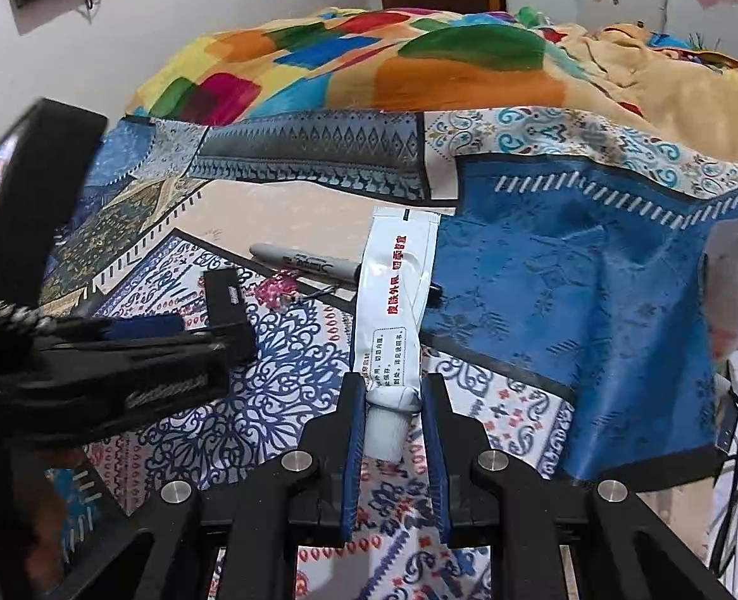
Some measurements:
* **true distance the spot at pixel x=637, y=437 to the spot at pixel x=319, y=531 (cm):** 15
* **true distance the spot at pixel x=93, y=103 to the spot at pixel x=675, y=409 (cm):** 152
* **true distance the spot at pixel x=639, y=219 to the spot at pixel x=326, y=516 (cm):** 28
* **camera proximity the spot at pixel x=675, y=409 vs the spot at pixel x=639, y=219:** spot at pixel x=675, y=409
